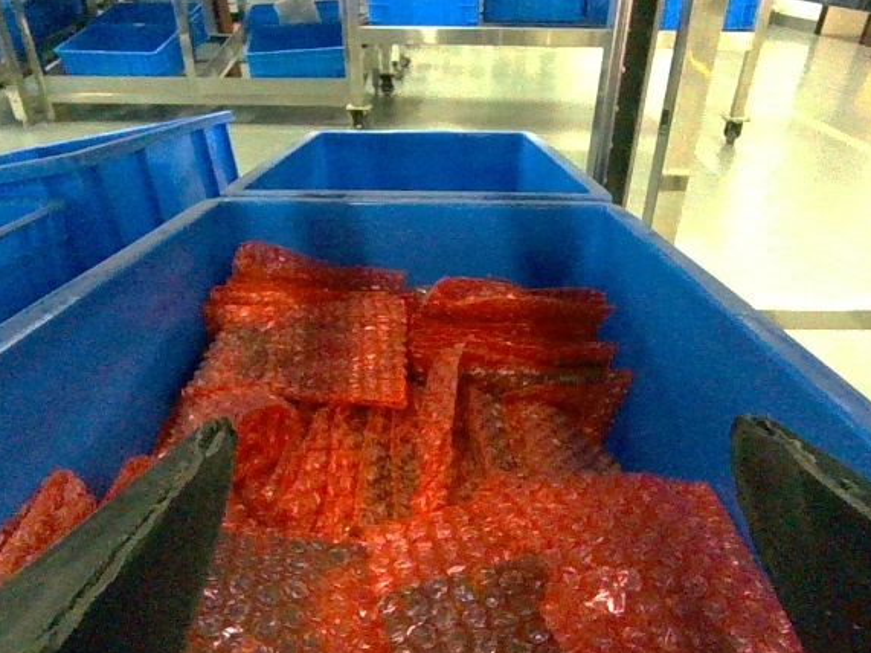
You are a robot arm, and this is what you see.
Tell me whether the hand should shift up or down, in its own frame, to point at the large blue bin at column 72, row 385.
down
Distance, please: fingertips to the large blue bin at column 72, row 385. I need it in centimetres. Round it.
approximately 27 centimetres
